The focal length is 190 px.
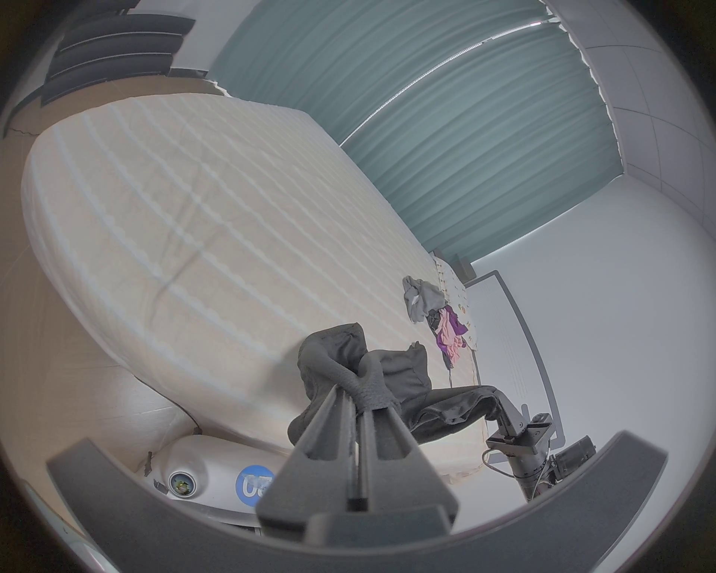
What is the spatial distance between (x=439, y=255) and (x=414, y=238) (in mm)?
609

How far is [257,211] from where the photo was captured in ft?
1.251

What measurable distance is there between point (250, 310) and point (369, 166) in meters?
1.617

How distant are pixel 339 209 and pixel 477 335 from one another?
1.342m

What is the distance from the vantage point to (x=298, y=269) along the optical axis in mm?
404

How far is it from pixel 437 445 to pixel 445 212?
1741 millimetres

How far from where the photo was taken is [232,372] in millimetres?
224

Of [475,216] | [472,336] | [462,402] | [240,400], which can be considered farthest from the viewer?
[475,216]

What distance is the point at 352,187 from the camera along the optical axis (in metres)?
0.915

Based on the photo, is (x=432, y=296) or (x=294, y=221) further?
(x=432, y=296)

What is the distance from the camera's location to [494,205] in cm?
146.6

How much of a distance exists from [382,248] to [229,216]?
623 mm

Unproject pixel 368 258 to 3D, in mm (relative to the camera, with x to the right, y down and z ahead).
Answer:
(38, -99, 677)

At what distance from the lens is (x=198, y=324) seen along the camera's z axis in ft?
0.704

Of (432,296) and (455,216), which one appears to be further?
(455,216)

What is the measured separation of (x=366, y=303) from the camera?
0.542 m

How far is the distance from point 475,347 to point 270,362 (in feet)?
4.653

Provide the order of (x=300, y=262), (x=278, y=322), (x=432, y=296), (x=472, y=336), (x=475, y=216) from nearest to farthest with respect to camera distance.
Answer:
(x=278, y=322) < (x=300, y=262) < (x=432, y=296) < (x=472, y=336) < (x=475, y=216)

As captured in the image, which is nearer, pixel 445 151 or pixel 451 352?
pixel 451 352

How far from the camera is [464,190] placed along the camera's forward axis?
1451 millimetres

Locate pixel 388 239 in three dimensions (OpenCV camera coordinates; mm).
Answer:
(155, -233, 940)

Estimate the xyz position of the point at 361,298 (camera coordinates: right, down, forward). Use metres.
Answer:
(0.012, 0.034, 0.538)

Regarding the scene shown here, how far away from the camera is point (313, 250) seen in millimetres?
471
